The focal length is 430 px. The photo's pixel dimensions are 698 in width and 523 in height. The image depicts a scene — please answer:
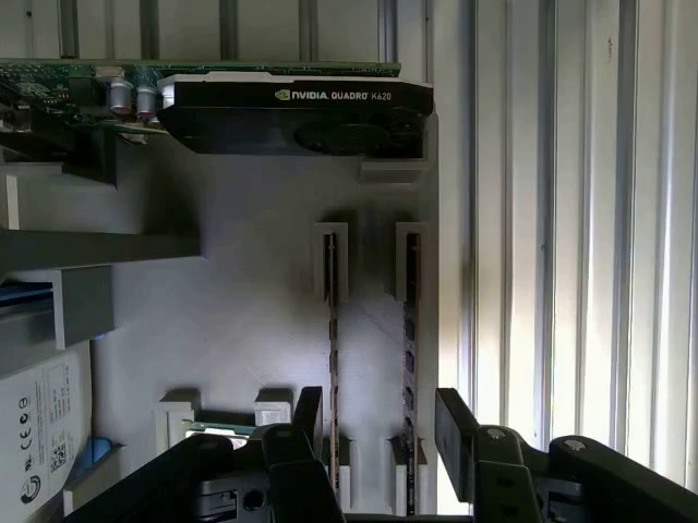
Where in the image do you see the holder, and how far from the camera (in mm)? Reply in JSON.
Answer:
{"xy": [272, 413], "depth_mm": 203}

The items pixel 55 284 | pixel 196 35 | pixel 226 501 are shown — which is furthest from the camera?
pixel 196 35

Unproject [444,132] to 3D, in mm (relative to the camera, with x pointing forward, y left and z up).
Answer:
(211, -47, 66)

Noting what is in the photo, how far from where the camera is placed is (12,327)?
0.162 metres

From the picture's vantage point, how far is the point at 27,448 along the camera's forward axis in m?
0.168

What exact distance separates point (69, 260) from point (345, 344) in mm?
129

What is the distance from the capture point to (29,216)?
0.207 metres

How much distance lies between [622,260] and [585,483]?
0.157 metres

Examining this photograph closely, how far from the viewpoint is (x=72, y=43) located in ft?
0.681

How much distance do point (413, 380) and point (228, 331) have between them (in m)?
0.093

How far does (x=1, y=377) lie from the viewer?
0.157m

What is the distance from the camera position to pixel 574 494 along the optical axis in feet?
0.326

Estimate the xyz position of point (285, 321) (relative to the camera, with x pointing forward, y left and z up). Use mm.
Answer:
(211, 32, -27)

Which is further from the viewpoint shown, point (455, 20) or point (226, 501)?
point (455, 20)

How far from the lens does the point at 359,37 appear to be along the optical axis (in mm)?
208

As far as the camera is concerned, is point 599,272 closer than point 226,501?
No

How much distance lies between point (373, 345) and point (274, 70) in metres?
0.133

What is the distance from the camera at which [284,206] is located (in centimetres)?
20.7

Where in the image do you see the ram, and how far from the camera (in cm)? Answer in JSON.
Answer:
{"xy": [412, 349], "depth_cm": 20.7}
